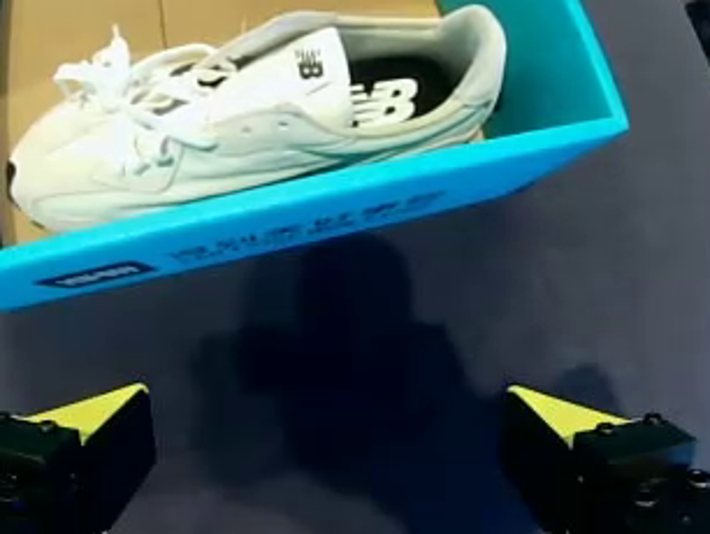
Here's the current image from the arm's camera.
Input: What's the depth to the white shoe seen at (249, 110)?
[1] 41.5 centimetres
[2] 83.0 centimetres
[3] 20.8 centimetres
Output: 3
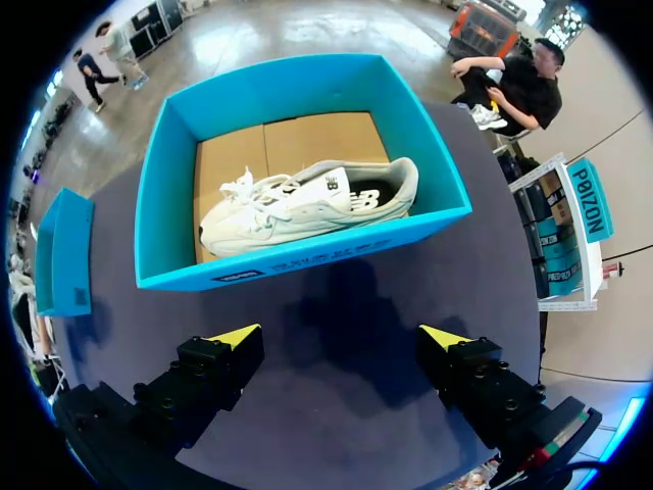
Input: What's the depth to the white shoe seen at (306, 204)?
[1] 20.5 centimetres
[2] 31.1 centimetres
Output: 1
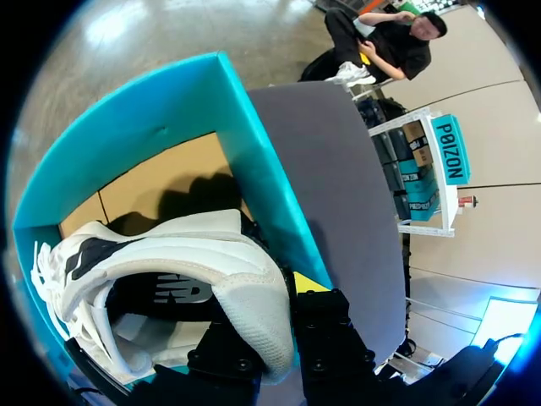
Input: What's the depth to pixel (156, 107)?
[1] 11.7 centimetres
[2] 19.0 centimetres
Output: 1
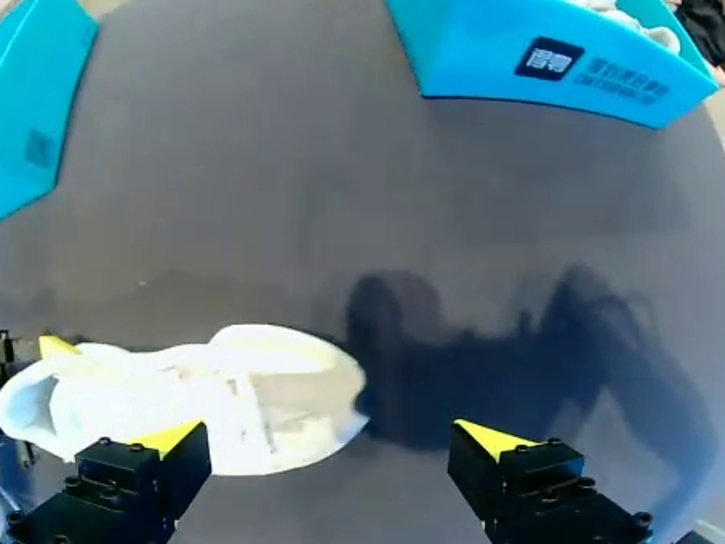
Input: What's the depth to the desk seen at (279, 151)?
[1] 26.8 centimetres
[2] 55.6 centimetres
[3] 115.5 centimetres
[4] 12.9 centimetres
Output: 1
